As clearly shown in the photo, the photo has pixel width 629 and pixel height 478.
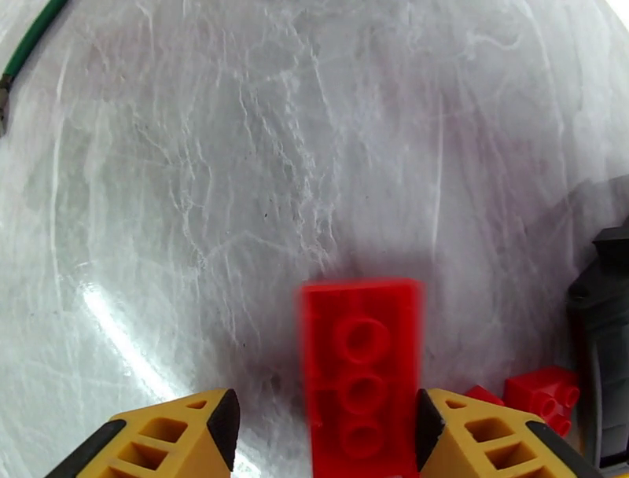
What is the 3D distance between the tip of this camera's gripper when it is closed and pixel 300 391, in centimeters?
1.9

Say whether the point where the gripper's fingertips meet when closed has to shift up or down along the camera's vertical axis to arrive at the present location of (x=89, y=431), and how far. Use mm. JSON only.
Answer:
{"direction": "down", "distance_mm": 34}

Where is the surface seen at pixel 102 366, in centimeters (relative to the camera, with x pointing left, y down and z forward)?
(8.5, 4.8, 9.9)

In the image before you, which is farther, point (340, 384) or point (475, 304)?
point (475, 304)

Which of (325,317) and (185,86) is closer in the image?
(325,317)

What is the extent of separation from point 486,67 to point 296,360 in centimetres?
14.4

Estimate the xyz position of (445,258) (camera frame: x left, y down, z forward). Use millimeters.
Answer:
(-44, 6, 113)

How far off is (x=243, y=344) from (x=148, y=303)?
0.037m

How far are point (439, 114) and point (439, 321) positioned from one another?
78 millimetres

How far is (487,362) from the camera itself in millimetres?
113

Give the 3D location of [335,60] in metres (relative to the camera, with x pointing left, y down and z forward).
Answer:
(-0.005, -0.068, 0.112)

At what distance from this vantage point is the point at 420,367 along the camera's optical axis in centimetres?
11.1

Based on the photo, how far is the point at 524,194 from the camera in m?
0.118

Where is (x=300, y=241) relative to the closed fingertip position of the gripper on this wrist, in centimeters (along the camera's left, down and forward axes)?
(0.9, -4.9, 1.8)

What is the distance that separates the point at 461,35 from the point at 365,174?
0.285 ft

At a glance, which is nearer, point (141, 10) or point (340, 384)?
point (340, 384)

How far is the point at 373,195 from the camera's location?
11.1cm

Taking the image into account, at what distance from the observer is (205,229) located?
105mm

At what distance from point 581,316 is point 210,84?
0.158 metres

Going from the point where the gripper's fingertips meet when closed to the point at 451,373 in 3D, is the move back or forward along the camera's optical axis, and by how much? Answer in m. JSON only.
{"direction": "forward", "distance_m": 0.022}

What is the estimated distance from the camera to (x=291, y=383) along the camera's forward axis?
106 millimetres

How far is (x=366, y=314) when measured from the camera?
0.278ft

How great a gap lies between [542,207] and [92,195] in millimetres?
182

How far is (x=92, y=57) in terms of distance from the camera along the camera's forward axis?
10.1 centimetres

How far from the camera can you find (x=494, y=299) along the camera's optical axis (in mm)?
114
